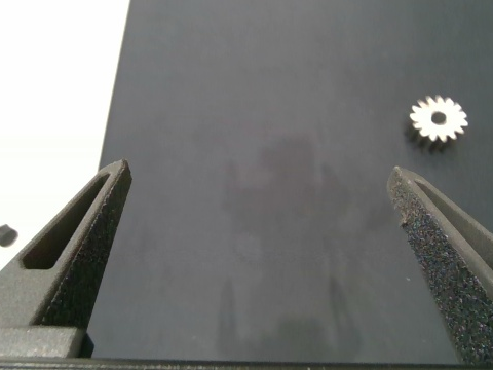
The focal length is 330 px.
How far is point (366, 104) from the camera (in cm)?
38.4
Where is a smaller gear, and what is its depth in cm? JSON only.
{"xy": [439, 117], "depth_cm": 33.9}
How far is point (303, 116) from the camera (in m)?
0.393
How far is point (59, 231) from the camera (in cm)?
8.8
